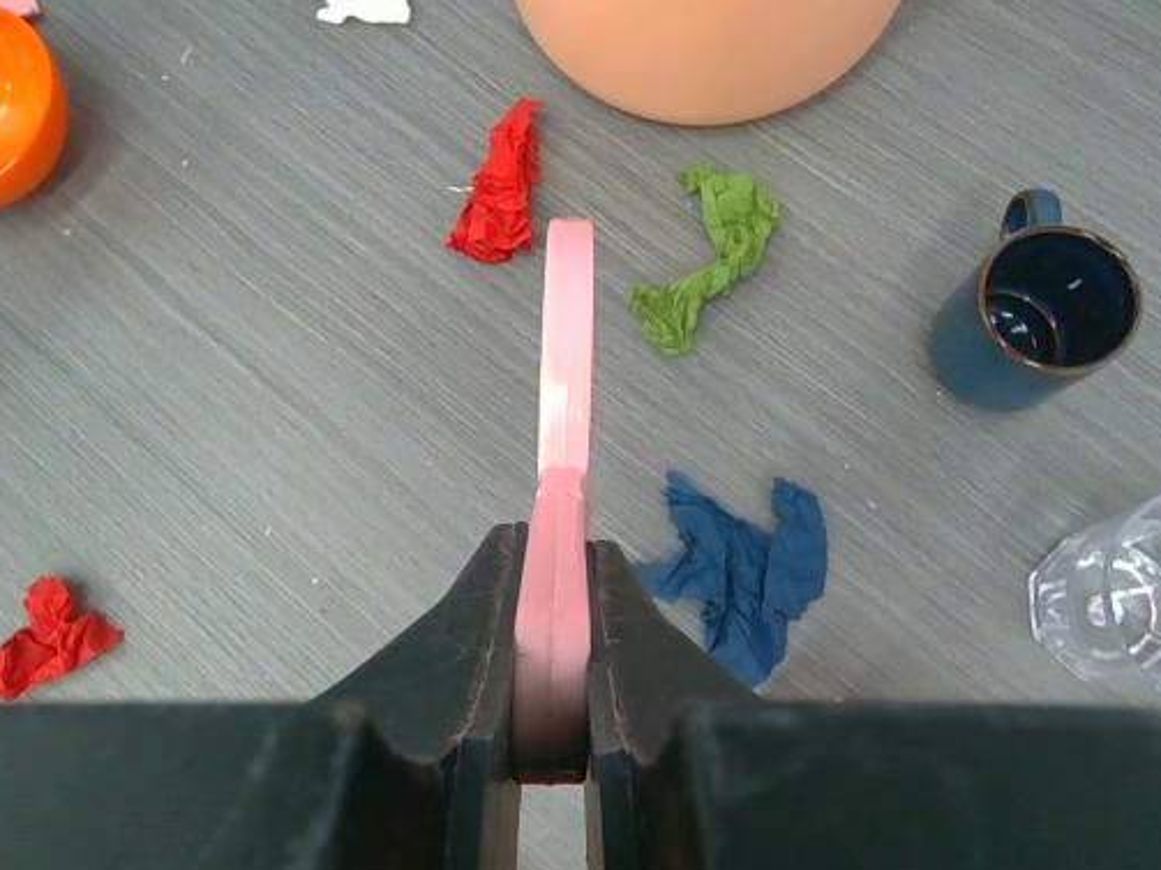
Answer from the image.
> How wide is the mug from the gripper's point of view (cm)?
approx. 6.7 centimeters
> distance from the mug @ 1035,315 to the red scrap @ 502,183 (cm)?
approx. 26.1 centimeters
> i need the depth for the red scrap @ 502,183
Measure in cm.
approx. 45.3 centimeters
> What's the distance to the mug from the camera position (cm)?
approx. 41.3 centimeters
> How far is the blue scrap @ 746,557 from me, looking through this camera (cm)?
approx. 41.1 centimeters
